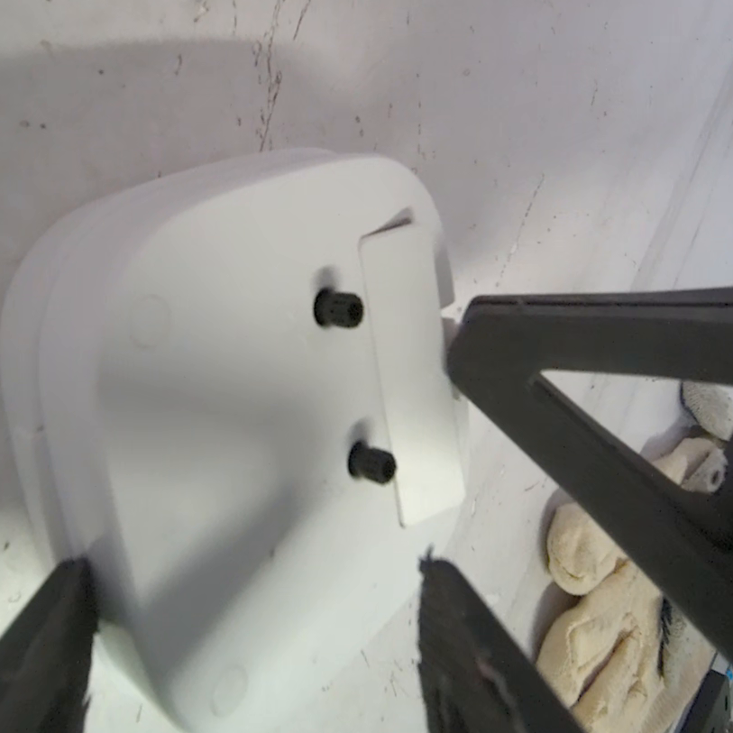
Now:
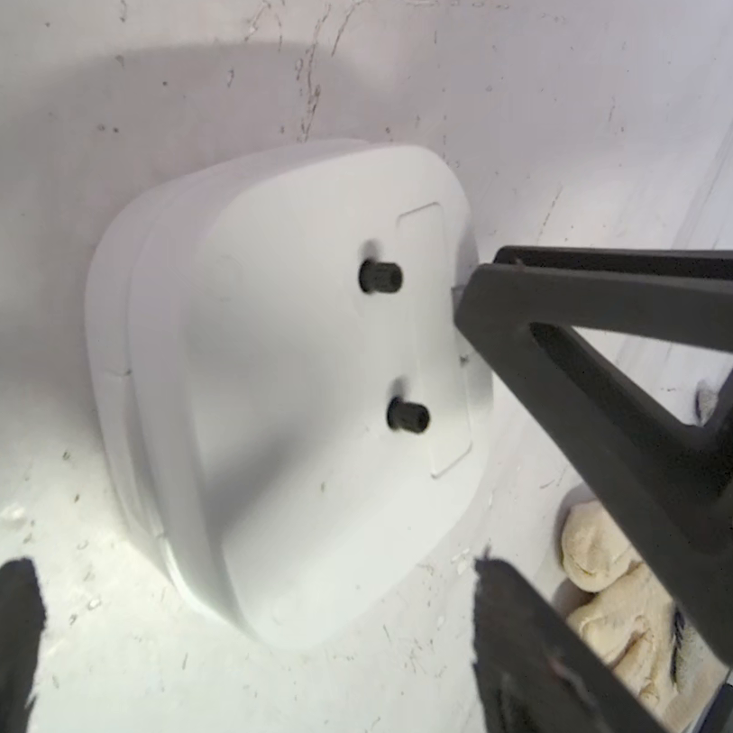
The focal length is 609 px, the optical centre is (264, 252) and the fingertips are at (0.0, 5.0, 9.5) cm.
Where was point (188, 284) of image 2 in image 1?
[105, 330]
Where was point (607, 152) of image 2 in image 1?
[590, 138]
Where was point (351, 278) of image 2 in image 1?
[304, 311]
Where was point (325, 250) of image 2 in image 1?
[273, 281]
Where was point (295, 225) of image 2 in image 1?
[235, 255]
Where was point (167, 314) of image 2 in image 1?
[80, 364]
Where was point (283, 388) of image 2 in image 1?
[224, 441]
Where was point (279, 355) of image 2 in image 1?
[219, 404]
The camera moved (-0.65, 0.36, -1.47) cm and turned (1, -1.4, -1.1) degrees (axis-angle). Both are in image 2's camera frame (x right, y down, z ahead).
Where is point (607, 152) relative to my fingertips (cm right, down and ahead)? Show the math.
Match in image 1: (590, 138)
Lens distortion: small
Without the rotation = (590, 138) rotated by (-1, 1.4, 1.1) degrees = (610, 154)
Parallax in x = 610 - 607 = 3 px, too small to triangulate
Depth ≈ 28.7 cm
Right of the camera ≈ 16.2 cm
Down from the camera ≈ -4.4 cm
From the fingertips = (right, down, depth) - fingertips = (16.2, -4.4, 28.7) - (0.0, 5.0, 9.5) = (16.2, -9.4, 19.2) cm
Between the fingers? no
